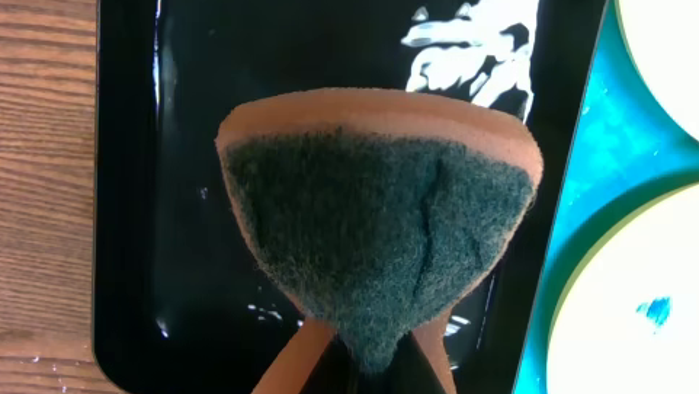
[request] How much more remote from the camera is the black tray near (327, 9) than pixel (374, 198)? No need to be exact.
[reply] About 14 cm
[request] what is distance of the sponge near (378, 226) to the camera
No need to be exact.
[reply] About 7 cm
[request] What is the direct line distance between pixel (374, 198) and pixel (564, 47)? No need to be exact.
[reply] About 16 cm
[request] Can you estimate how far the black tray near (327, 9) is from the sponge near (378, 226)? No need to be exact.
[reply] About 16 cm
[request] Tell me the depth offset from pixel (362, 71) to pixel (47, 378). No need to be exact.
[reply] About 5 cm
